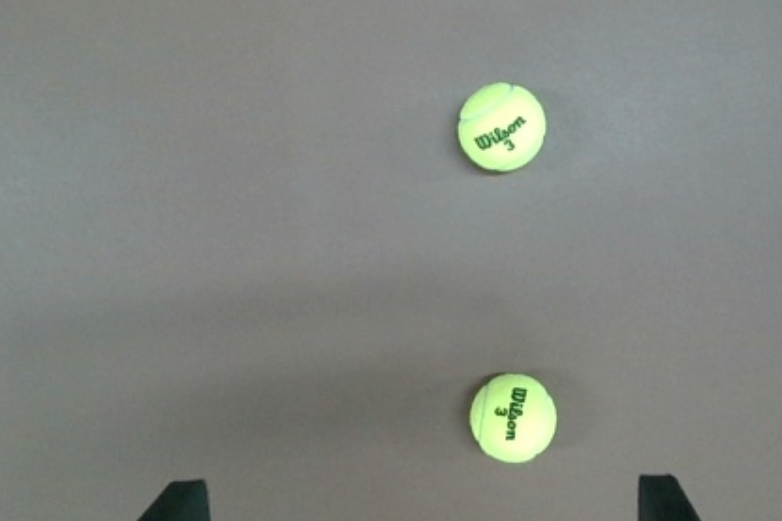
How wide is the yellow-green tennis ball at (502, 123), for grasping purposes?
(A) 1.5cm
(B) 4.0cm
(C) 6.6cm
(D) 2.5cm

C

